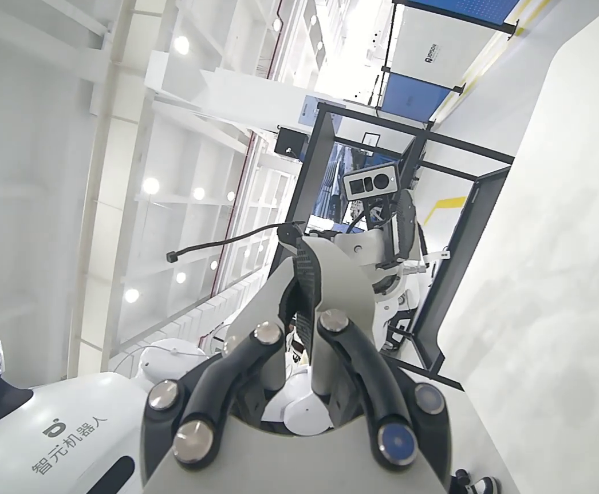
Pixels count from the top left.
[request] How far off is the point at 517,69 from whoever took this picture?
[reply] Close to 221.1 cm.
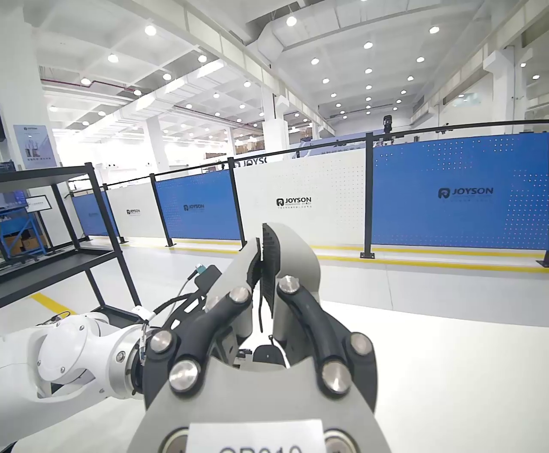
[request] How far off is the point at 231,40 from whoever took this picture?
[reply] Close to 327.3 cm.
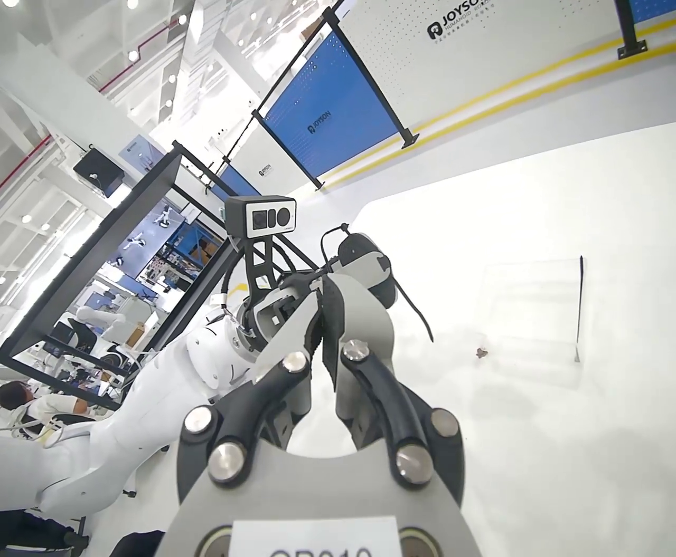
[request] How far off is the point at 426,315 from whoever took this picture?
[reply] Close to 36.9 cm.
